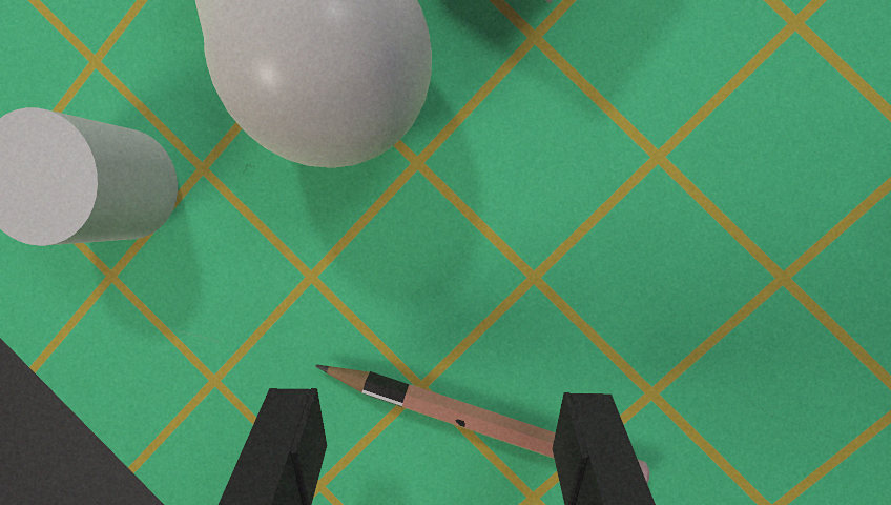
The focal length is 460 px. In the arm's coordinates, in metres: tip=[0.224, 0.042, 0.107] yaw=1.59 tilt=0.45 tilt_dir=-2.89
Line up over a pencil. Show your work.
Pencil: at (451, 410)
Spot straight below the gripper: (451, 377)
Error right in the picture ~ 0.001 m
Error up in the picture ~ -0.007 m
Picture right, in the arm's axes = (cos(yaw), sin(yaw)) = (cos(1.59), sin(1.59)) = (-0.019, 1.000)
Picture up, in the arm's axes = (-sin(yaw), cos(yaw)) = (-1.000, -0.019)
Move = error right * picture right + error up * picture up = 0.001 * (-0.019, 1.000) + (-0.007) * (-1.000, -0.019) = (0.007, 0.001) m
New position = tip + move = (0.224, 0.042) + (0.007, 0.001) = (0.231, 0.043) m
Length of the move = sqrt(0.007**2 + 0.001**2) = 0.007 m
Lined up already (within 0.02 m)? 0.007 < 0.02, so yes
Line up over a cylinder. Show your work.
Cylinder: at (80, 180)
Spot straight below the gripper: (451, 377)
Error right in the picture ~ -0.092 m
Error up in the picture ~ 0.056 m
Picture right, in the arm's axes = (cos(yaw), sin(yaw)) = (cos(1.59), sin(1.59)) = (-0.019, 1.000)
Picture up, in the arm's axes = (-sin(yaw), cos(yaw)) = (-1.000, -0.019)
Move = error right * picture right + error up * picture up = -0.092 * (-0.019, 1.000) + 0.056 * (-1.000, -0.019) = (-0.054, -0.093) m
New position = tip + move = (0.224, 0.042) + (-0.054, -0.093) = (0.170, -0.051) m
Length of the move = sqrt((-0.054)**2 + (-0.093)**2) = 0.108 m
Lined up already (within 0.02 m)? 0.108 >= 0.02, so no
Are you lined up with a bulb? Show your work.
Bulb: at (319, 73)
Spot straight below the gripper: (451, 377)
Error right in the picture ~ -0.022 m
Error up in the picture ~ 0.075 m
Picture right, in the arm's axes = (cos(yaw), sin(yaw)) = (cos(1.59), sin(1.59)) = (-0.019, 1.000)
Picture up, in the arm's axes = (-sin(yaw), cos(yaw)) = (-1.000, -0.019)
Move = error right * picture right + error up * picture up = -0.022 * (-0.019, 1.000) + 0.075 * (-1.000, -0.019) = (-0.075, -0.023) m
New position = tip + move = (0.224, 0.042) + (-0.075, -0.023) = (0.149, 0.019) m
Length of the move = sqrt((-0.075)**2 + (-0.023)**2) = 0.078 m
Lined up (within 0.02 m)? 0.078 >= 0.02, so no
